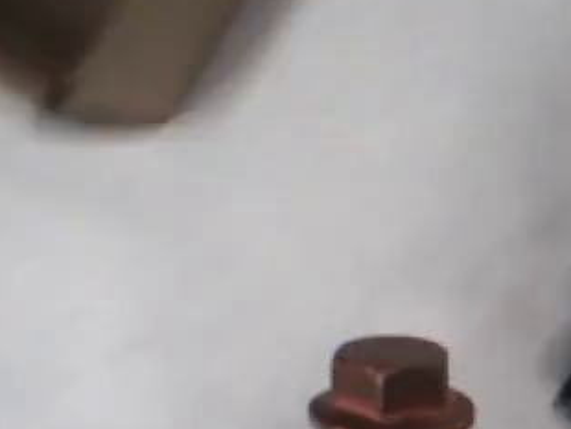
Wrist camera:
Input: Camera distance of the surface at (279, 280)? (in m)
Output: 0.193 m
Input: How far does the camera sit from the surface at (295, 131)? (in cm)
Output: 18.8 cm
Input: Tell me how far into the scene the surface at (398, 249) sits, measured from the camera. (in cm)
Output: 18.7 cm
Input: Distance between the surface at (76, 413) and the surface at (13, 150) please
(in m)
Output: 0.058 m
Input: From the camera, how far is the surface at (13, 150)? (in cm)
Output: 19.6 cm
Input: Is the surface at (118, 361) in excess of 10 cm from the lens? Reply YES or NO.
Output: YES
